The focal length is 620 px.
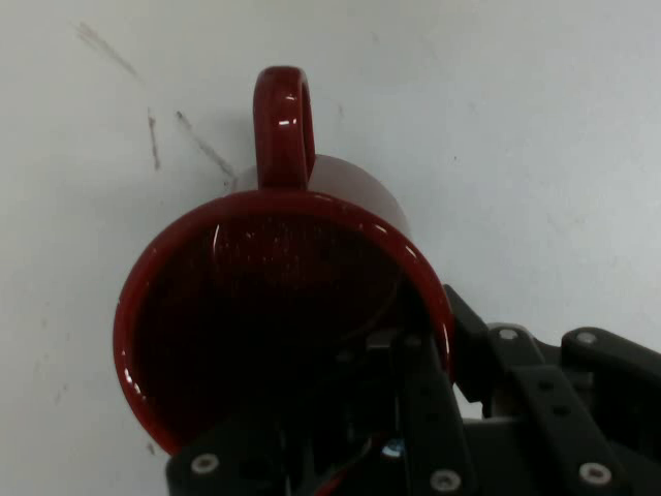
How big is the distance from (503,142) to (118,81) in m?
0.18

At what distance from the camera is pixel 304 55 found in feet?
0.96

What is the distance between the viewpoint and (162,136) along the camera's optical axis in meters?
0.30

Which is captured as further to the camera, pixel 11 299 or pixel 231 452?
pixel 11 299

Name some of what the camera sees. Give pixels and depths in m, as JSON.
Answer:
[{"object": "red mug", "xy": [279, 311], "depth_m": 0.239}]

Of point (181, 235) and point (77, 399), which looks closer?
point (181, 235)

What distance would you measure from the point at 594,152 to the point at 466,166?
5.6 centimetres

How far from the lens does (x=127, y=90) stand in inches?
11.94

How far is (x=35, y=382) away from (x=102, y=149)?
12.4 centimetres

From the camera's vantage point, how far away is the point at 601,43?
0.28 m

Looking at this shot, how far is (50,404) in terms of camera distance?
0.32 metres

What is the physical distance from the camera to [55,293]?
0.32 meters

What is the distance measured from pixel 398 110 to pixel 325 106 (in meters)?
0.03

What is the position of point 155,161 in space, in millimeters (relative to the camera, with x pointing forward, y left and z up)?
(302, 84, 41)

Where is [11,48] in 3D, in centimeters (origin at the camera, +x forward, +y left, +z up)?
(31.2, 15.8, 9.9)

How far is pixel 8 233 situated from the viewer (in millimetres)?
317

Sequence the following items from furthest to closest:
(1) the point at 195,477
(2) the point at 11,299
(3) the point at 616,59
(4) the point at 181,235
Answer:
(2) the point at 11,299 > (3) the point at 616,59 > (4) the point at 181,235 > (1) the point at 195,477

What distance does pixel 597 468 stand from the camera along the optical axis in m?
0.10
